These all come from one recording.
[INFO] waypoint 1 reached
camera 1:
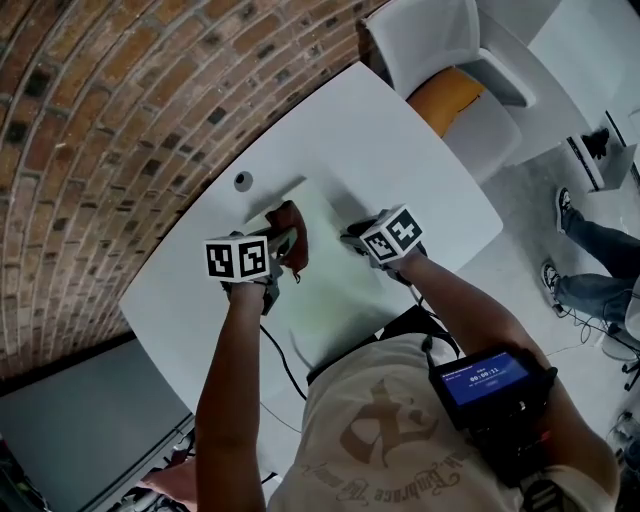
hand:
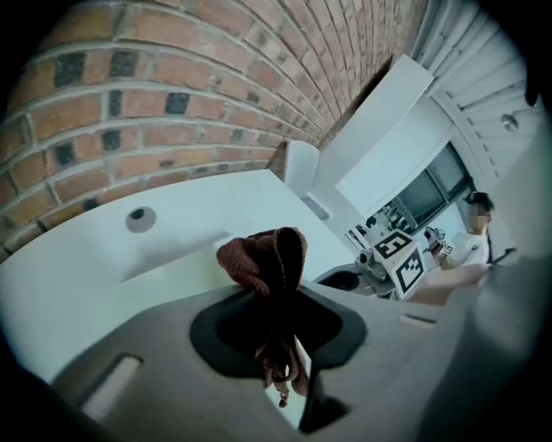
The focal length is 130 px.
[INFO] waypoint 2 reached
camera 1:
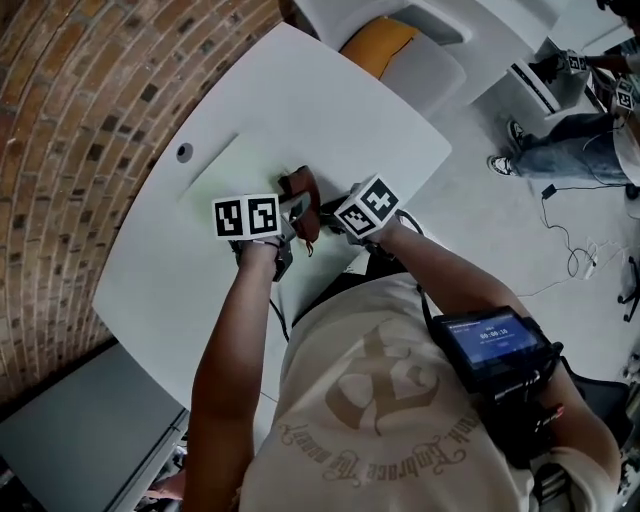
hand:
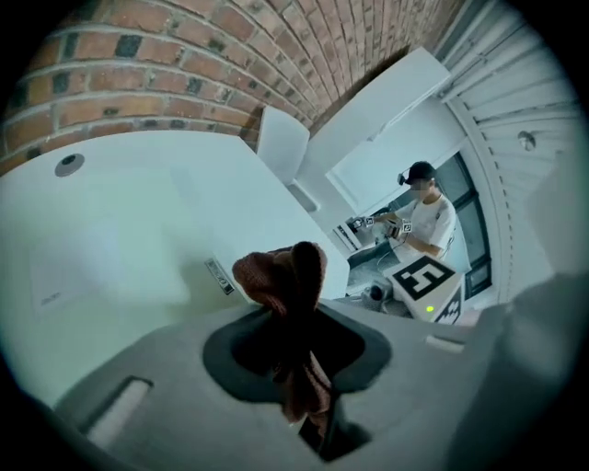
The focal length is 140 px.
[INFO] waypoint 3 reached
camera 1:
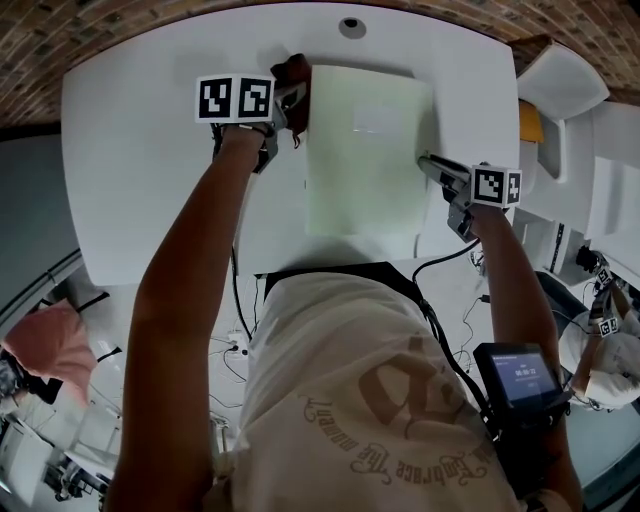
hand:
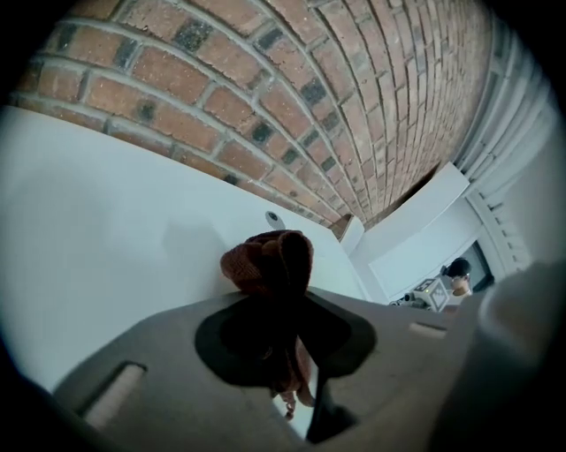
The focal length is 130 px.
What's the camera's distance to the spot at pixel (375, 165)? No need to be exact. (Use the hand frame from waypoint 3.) The spot at pixel (375, 165) is at a depth of 16 inches.
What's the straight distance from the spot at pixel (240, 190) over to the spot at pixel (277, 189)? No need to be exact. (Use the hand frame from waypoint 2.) Straight-line distance, the spot at pixel (240, 190) to the spot at pixel (277, 189): 5 inches.
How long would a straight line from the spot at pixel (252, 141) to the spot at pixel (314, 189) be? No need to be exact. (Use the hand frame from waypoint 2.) The actual distance between the spot at pixel (252, 141) and the spot at pixel (314, 189) is close to 20 inches.
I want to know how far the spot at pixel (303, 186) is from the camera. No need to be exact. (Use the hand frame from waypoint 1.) The scene depth at the spot at pixel (303, 186) is 32 inches.
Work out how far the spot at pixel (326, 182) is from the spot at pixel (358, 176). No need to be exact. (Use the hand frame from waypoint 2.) distance from the spot at pixel (326, 182) to the spot at pixel (358, 176) is roughly 48 inches
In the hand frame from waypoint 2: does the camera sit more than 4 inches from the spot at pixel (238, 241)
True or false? True.
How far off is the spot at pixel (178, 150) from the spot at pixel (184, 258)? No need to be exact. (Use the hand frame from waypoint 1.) Taking depth into account, the spot at pixel (184, 258) and the spot at pixel (178, 150) are 9 inches apart.
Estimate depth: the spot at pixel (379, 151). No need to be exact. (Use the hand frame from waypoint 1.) Relative to the camera, the spot at pixel (379, 151) sits at a depth of 57 inches.
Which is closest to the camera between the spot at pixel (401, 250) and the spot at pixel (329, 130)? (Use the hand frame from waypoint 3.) In the depth comparison of the spot at pixel (401, 250) and the spot at pixel (329, 130), the closer one is the spot at pixel (329, 130).
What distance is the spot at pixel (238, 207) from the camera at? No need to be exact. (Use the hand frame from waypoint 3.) The z-distance from the camera to the spot at pixel (238, 207) is 9 inches.
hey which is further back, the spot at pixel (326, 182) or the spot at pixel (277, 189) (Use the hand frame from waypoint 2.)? Comparing the spot at pixel (326, 182) with the spot at pixel (277, 189), the object at greater depth is the spot at pixel (326, 182).
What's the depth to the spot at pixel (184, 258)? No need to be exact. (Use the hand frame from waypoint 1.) In camera coordinates, the spot at pixel (184, 258) has a depth of 5 inches.
